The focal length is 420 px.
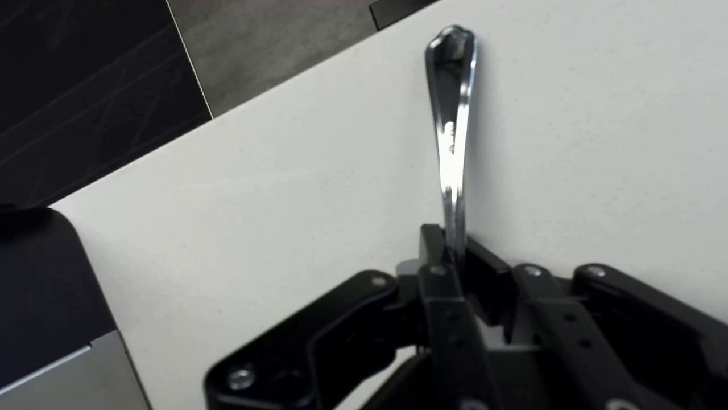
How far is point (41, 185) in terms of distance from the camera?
154.9cm

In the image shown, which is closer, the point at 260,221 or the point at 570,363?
the point at 570,363

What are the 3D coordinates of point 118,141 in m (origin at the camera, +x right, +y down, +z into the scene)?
(-0.832, -0.219, 1.396)

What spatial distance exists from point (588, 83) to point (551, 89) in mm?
12

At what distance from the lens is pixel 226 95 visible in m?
1.236

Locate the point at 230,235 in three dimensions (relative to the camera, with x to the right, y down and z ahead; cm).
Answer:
(-6.7, 1.4, 20.6)

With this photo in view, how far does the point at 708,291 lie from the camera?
5.80 inches

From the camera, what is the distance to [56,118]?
4.809 feet

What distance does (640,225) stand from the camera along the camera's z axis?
15.1 centimetres

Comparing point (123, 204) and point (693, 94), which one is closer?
point (693, 94)

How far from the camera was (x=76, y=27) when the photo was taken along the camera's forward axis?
1370mm

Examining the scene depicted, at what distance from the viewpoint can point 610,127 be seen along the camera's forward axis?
5.86 inches

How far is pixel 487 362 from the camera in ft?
0.269

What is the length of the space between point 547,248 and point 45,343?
235 millimetres

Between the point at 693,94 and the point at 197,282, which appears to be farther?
the point at 197,282

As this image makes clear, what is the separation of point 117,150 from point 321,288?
1.477 metres

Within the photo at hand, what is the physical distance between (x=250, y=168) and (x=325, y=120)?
4.4 cm
